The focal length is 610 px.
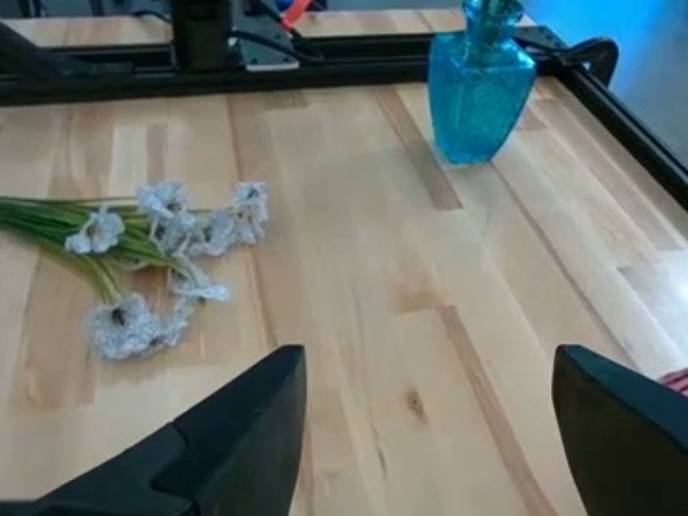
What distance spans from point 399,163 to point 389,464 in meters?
0.28

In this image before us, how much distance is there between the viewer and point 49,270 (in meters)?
0.41

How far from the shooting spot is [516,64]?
18.04 inches

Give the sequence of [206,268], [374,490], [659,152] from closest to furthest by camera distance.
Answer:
[374,490], [206,268], [659,152]

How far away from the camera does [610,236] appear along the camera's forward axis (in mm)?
454

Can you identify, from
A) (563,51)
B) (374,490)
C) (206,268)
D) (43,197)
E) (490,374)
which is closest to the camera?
(374,490)

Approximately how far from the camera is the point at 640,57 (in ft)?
8.97

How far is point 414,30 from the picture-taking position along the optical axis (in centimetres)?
70.1

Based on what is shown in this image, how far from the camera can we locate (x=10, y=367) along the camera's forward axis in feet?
1.15

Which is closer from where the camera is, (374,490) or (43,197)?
(374,490)

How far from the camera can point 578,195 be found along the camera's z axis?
1.610ft

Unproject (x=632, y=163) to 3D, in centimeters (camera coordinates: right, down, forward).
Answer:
(26.1, -8.5, 52.9)

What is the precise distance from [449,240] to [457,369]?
0.386 feet

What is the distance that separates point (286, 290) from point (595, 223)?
248 mm

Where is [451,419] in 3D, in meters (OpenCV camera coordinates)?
(0.060, 0.090, 0.332)

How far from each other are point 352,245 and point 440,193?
98mm

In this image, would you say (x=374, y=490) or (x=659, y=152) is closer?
(x=374, y=490)

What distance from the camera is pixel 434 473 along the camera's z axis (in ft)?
1.01

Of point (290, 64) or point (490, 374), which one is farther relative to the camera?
point (290, 64)

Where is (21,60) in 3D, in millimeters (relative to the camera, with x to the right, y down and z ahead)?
(-271, -167, 535)

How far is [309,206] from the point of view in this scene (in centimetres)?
46.7

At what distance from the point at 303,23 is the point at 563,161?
1.123 ft

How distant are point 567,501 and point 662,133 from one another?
7.603 ft
